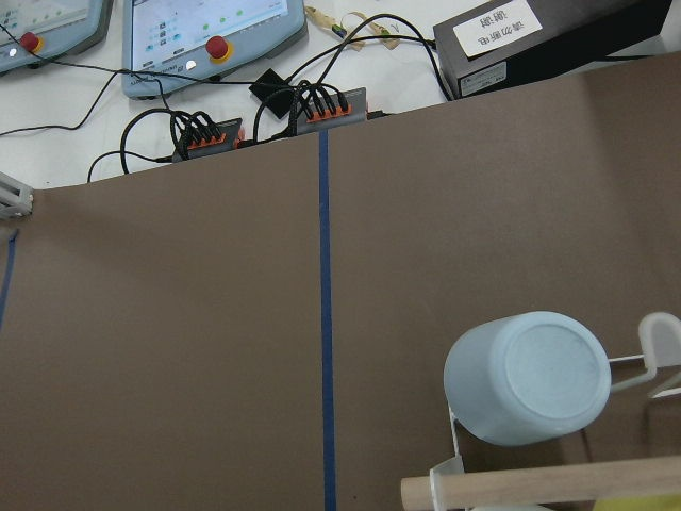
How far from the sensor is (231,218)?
1.667 feet

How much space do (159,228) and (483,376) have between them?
1.331 ft

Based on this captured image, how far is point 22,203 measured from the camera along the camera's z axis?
1.902ft

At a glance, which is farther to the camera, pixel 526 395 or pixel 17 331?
pixel 17 331

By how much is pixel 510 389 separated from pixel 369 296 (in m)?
0.21

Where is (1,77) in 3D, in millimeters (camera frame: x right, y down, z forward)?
(-623, -324, 896)

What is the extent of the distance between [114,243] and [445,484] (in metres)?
0.46

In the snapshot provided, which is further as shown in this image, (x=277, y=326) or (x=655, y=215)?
(x=277, y=326)

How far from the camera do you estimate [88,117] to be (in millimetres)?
785

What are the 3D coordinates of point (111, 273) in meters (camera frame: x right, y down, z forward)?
(-0.250, 0.021, 0.534)

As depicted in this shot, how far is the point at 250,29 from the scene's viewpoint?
692 mm

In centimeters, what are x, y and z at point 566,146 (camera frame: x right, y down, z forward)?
(19.4, -9.3, 42.4)

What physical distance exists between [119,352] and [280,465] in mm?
209

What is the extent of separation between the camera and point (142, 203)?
1.810 feet

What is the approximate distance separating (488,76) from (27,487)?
62.9cm

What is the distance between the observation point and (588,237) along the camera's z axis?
1.294 feet

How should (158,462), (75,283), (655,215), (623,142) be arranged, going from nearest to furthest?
(655,215)
(623,142)
(158,462)
(75,283)

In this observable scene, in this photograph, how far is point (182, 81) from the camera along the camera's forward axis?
702 mm

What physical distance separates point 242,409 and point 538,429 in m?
0.28

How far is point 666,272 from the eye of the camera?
1.212ft

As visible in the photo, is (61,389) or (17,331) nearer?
(61,389)

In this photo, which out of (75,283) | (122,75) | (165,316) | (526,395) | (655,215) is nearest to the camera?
(526,395)

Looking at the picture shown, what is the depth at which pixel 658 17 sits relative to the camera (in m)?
0.51
